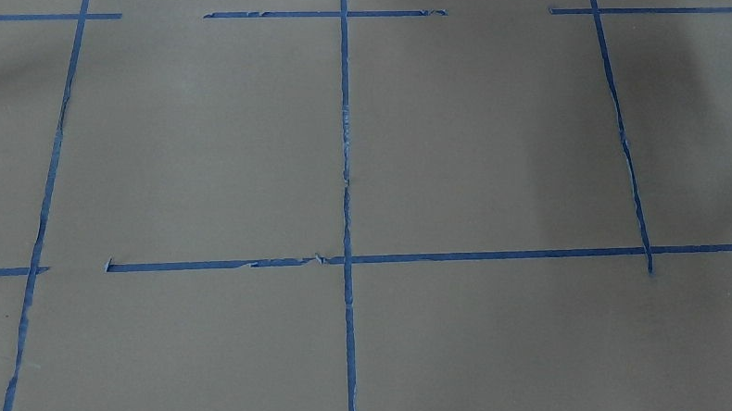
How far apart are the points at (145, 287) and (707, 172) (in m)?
0.78
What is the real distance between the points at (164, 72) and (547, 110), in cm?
56.3
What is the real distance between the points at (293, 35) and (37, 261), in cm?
47.0
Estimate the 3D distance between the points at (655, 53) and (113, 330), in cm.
86.5
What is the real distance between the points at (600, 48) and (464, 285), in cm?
44.6
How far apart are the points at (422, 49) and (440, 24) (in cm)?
5.8
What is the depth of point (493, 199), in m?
0.88
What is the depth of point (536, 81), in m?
0.96
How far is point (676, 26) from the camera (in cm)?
101.8
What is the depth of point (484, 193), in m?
0.88
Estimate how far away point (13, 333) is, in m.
0.78
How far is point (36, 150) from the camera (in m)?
0.88
